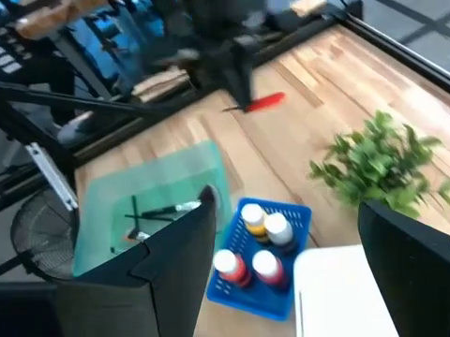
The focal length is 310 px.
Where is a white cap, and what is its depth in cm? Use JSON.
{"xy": [265, 267], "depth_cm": 36.1}
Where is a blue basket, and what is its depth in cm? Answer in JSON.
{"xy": [258, 300], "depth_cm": 43.3}
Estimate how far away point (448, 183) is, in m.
0.383
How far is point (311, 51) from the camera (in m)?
0.728
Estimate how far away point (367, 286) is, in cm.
40.5
